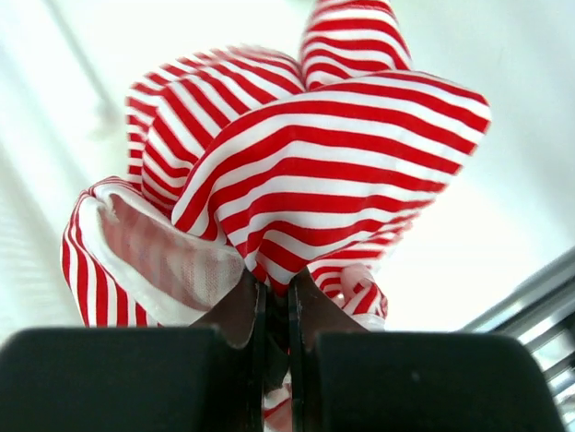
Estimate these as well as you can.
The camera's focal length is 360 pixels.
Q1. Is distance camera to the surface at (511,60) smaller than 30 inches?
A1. yes

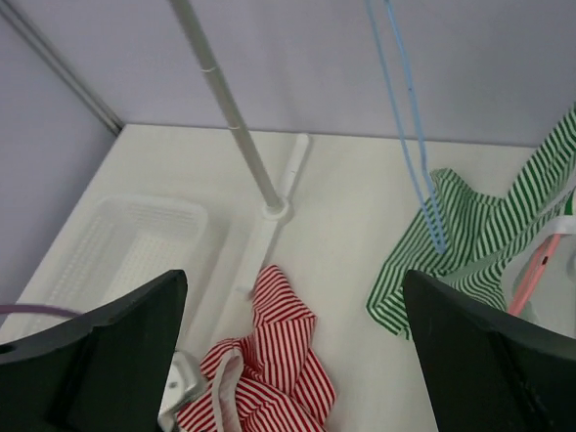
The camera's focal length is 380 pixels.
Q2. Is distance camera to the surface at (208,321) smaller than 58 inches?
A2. yes

